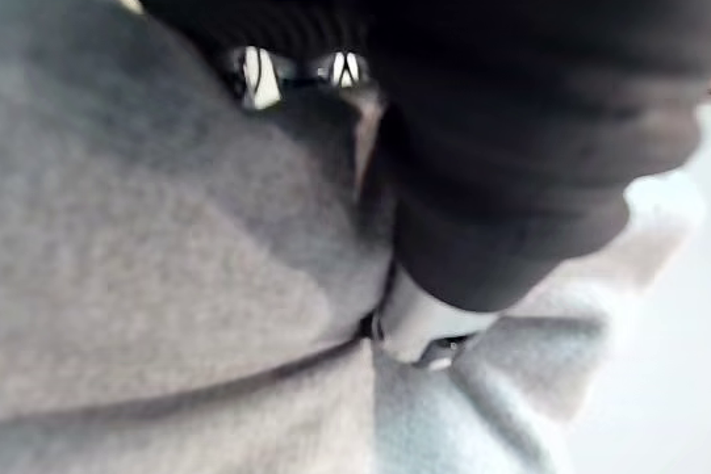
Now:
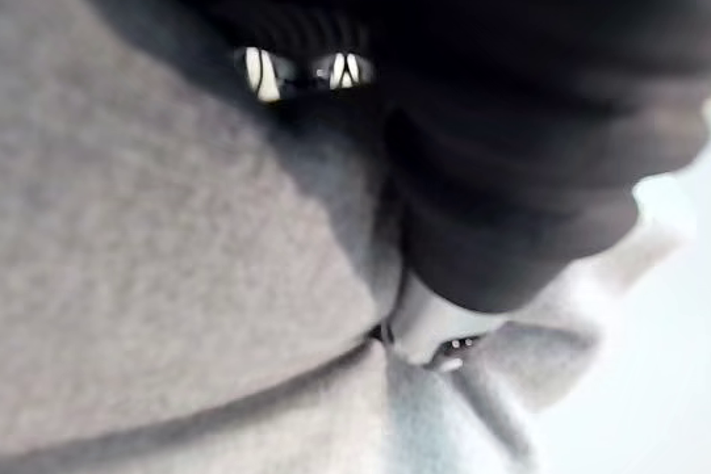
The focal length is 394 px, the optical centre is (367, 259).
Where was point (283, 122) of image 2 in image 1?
on the gripper
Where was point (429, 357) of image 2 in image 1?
on the gripper
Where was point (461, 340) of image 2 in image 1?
on the gripper
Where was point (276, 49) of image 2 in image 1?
on the gripper
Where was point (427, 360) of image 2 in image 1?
on the gripper
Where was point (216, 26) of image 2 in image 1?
on the gripper
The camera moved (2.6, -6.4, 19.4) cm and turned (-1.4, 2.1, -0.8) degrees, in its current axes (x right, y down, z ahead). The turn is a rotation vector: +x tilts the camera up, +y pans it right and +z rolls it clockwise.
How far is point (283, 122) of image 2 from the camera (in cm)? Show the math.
In image 1: it moves with the camera, so can't triangulate
Depth by eye ≈ 6.5 cm
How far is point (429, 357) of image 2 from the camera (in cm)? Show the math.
In image 1: it moves with the camera, so can't triangulate
Depth by eye ≈ 8.8 cm
